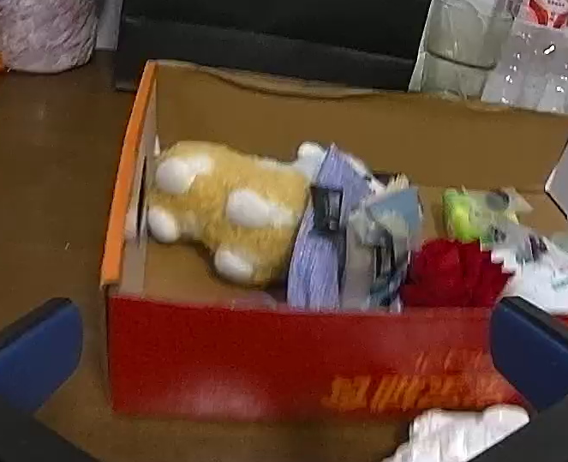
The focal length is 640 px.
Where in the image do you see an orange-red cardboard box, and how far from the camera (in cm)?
[205, 343], 23.1 cm

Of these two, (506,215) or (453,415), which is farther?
(506,215)

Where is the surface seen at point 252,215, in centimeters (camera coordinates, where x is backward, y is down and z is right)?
(-31.0, -0.7, -1.5)

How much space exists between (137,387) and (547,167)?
1.221 feet

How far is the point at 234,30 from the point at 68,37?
0.497 feet

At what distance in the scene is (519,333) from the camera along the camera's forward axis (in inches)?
5.07

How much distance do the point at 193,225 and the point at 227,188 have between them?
0.030 meters

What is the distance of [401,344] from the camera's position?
9.54 inches

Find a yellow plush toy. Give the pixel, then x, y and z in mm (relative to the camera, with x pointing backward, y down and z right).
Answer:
(226, 210), at (-315, -10, -28)

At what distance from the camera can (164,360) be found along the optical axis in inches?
9.27

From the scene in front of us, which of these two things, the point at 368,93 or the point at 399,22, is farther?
the point at 399,22

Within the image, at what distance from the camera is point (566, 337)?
111 millimetres

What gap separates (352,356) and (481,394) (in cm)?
7.4

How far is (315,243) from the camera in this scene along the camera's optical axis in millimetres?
298

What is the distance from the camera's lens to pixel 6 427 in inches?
2.90

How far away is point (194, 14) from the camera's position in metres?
0.502

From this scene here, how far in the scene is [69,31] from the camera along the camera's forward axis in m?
0.523

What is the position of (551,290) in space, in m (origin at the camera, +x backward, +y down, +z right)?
(-0.304, 0.033, 0.135)

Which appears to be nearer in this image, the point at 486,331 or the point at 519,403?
the point at 486,331
